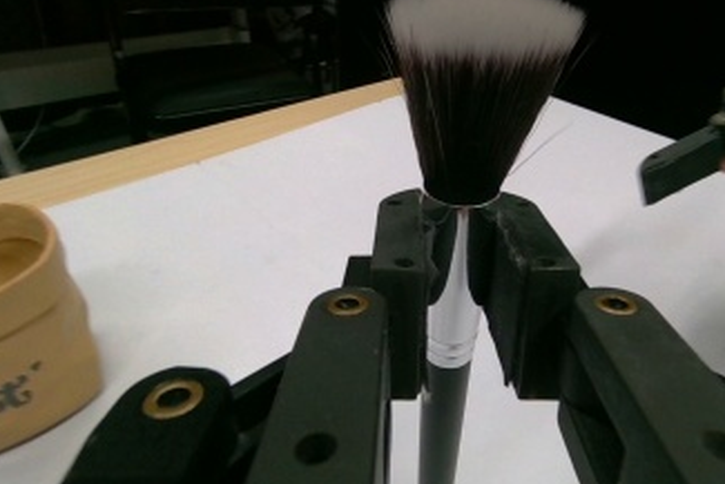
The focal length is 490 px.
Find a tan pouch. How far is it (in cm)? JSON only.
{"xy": [3, 322], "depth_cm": 16.9}
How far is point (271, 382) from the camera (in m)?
0.071
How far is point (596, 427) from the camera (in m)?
0.073
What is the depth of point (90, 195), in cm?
37.2
